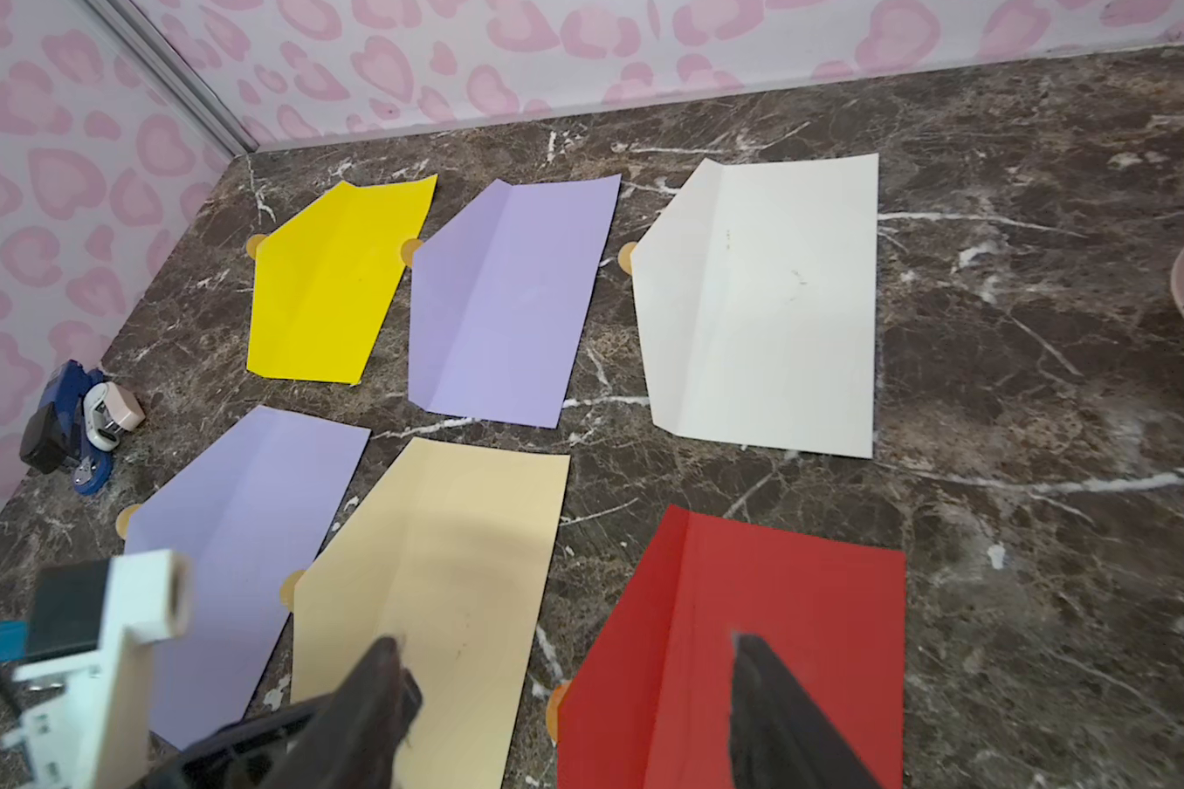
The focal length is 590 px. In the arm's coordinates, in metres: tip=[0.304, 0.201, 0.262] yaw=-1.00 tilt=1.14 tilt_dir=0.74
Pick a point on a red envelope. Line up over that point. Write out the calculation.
Red envelope: at (799, 590)
Spot straight below the gripper: (741, 767)
Offset right in the picture ≈ 0.042 m
Offset up in the picture ≈ 0.071 m
Picture right, in the arm's axes = (cos(yaw), sin(yaw)) = (cos(-1.00), sin(-1.00)) = (0.540, -0.841)
Picture up, in the arm's axes = (-sin(yaw), cos(yaw)) = (0.841, 0.540)
Move = offset right · picture right + offset up · picture up = 0.042 · (0.540, -0.841) + 0.071 · (0.841, 0.540) = (0.082, 0.003) m
Goal = tip + move = (0.304, 0.201) + (0.082, 0.003) = (0.386, 0.204) m
Length of the move = √(0.082² + 0.003²) = 0.082 m
Lined up before the move (within 0.02 m)? 0.082 ≥ 0.02, so no
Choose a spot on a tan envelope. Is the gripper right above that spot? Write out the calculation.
Tan envelope: at (438, 590)
Spot straight below the gripper: (741, 767)
Offset right in the picture ≈ -0.175 m
Offset up in the picture ≈ 0.089 m
Picture right, in the arm's axes = (cos(yaw), sin(yaw)) = (cos(-1.00), sin(-1.00)) = (0.540, -0.841)
Picture up, in the arm's axes = (-sin(yaw), cos(yaw)) = (0.841, 0.540)
Move = offset right · picture right + offset up · picture up = -0.175 · (0.540, -0.841) + 0.089 · (0.841, 0.540) = (-0.020, 0.195) m
Goal = tip + move = (0.304, 0.201) + (-0.020, 0.195) = (0.284, 0.396) m
Length of the move = √((-0.020)² + 0.195²) = 0.196 m
Lined up (within 0.02 m)? 0.196 ≥ 0.02, so no
